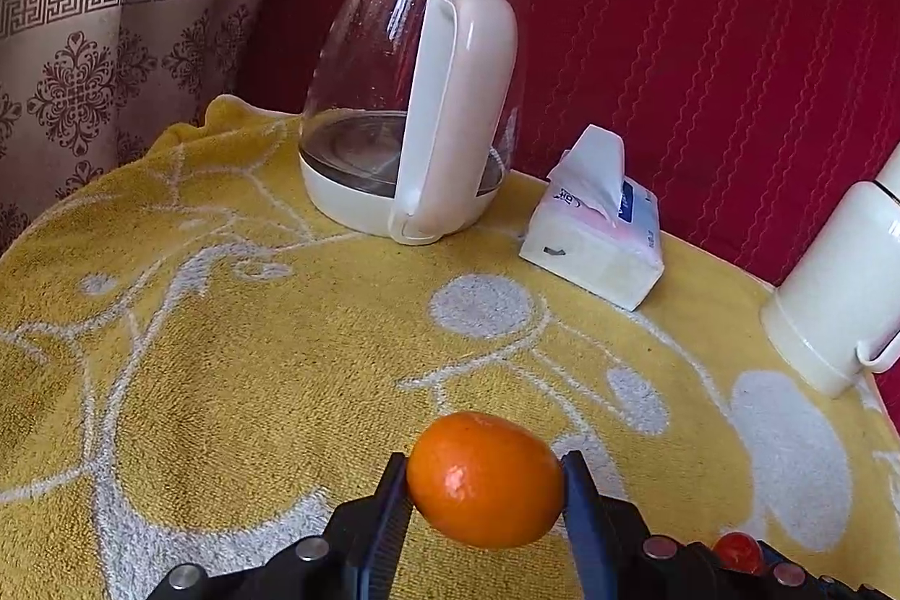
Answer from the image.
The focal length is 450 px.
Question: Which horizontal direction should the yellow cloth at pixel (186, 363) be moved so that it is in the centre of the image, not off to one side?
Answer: Right

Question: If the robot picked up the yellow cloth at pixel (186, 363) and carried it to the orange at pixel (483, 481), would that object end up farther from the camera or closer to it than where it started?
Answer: Closer

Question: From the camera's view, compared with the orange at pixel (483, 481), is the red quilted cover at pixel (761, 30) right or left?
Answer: Right

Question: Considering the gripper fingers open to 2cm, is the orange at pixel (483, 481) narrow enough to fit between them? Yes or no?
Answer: No

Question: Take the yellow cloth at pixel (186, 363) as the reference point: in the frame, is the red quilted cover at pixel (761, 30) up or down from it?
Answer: Up

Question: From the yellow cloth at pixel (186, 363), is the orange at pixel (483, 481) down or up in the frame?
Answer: Down

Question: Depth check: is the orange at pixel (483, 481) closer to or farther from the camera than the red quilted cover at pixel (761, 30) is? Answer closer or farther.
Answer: Closer

